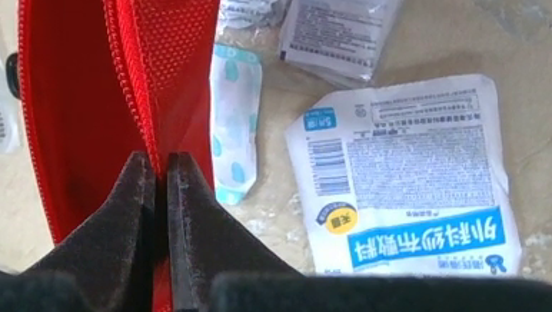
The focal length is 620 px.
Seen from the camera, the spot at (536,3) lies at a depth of 286 millimetres.
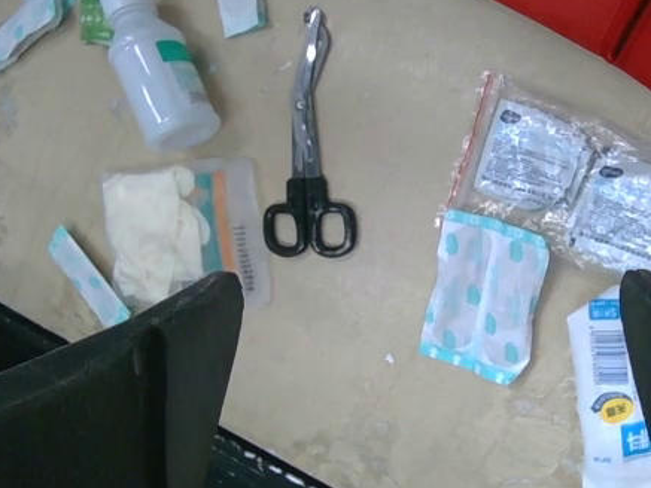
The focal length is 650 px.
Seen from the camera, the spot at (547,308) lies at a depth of 330 millimetres.
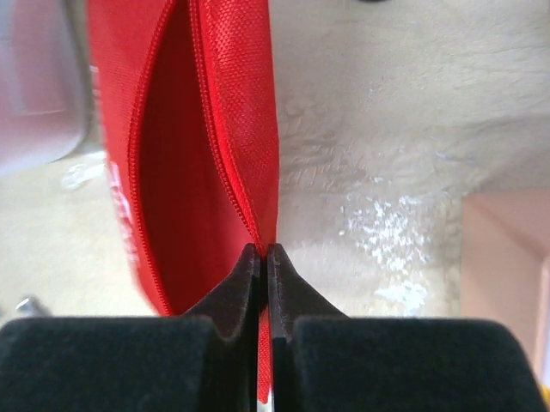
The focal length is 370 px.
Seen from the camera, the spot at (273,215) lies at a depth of 137 millimetres.
